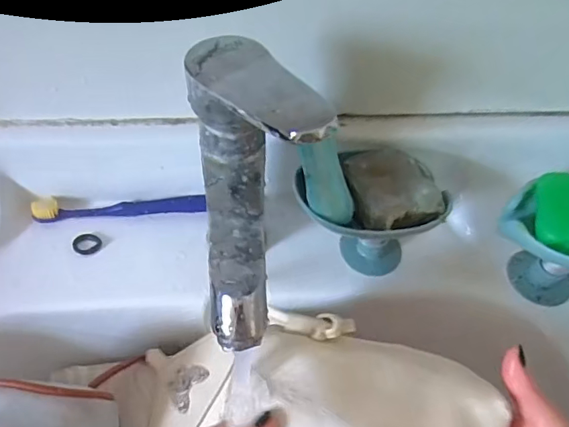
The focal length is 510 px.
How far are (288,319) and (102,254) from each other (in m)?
0.181

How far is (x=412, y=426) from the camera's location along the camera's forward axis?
0.283 metres

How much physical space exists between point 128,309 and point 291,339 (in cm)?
16.3

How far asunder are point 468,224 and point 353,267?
0.373 feet

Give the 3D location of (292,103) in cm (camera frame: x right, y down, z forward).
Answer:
(0.4, -4.9, 23.0)

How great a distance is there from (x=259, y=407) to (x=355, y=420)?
0.052 metres

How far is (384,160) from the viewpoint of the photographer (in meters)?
0.380

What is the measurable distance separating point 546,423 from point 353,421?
0.392 ft

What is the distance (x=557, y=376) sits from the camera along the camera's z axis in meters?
0.388

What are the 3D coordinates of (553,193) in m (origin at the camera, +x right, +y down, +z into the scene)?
(0.192, -0.015, 0.378)

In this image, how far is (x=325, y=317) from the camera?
1.030 feet

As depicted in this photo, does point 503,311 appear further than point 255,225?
Yes

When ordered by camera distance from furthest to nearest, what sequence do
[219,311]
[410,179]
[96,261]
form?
[96,261]
[410,179]
[219,311]

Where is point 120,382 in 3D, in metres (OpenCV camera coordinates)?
(-0.135, 0.138, 0.414)

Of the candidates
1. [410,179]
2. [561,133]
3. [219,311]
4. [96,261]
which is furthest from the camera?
[561,133]

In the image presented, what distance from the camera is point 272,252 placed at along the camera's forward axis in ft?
1.399

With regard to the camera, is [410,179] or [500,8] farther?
[500,8]

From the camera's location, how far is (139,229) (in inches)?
16.52

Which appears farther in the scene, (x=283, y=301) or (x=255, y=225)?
(x=283, y=301)

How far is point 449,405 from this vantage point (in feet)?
0.978

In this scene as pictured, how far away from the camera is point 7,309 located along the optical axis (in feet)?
1.250

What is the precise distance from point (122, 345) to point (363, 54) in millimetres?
286

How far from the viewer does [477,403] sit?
30.2cm
